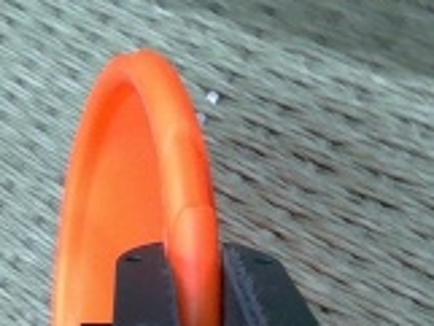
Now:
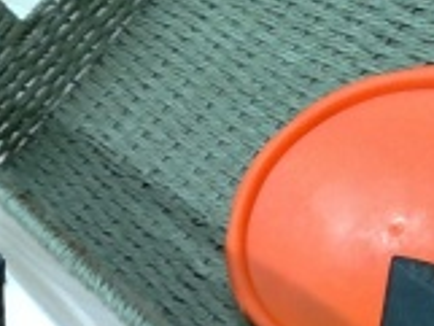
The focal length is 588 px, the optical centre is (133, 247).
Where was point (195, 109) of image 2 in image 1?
out of view
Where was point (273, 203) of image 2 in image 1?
out of view
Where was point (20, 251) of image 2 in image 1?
out of view
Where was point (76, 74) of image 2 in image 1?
out of view
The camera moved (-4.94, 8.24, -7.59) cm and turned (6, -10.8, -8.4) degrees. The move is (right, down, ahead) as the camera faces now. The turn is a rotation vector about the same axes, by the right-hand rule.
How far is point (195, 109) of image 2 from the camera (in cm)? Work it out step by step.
Match in image 1: out of view, so can't triangulate
Depth by eye ≈ 36.4 cm
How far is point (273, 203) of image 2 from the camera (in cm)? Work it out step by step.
Match in image 1: out of view, so can't triangulate
Depth by eye ≈ 28.5 cm
